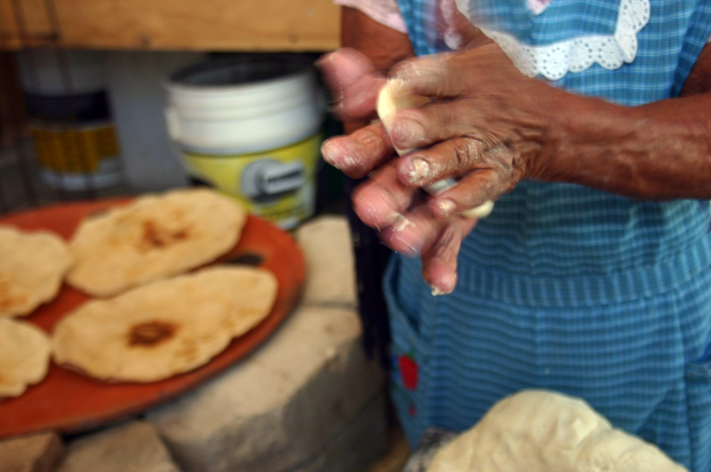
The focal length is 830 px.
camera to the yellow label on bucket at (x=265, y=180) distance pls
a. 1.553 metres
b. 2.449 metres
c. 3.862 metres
a
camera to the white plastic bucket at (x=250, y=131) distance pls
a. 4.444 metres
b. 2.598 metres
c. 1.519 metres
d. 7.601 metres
c
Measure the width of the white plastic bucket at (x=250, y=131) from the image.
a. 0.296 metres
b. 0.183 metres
a
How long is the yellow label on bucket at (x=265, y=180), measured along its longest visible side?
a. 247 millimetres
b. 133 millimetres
a
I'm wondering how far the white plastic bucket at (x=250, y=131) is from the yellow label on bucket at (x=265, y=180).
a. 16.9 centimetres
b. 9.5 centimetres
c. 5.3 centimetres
b
